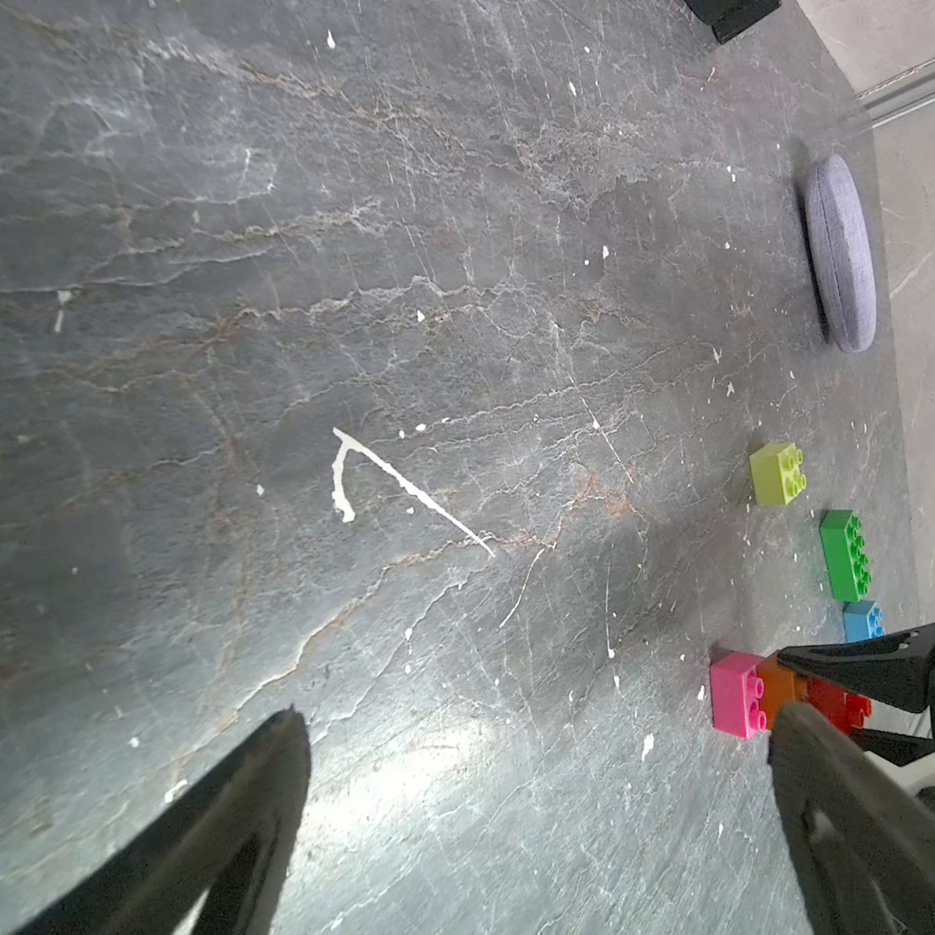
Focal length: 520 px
Can you tell me the distance from the gripper's fingers to the pink brick seen at (738,689)? Answer: 22.0cm
Relative to the gripper, how far over to the left or right is the yellow-green square brick seen at (779,481)? Answer: 15.2cm to the right
Is the longer green brick seen at (841,537) less than 20cm from the gripper's fingertips? Return a boolean. Answer: False
how far is the yellow-green square brick seen at (779,481) in front of gripper along the direction its pointing Answer: 22.6cm
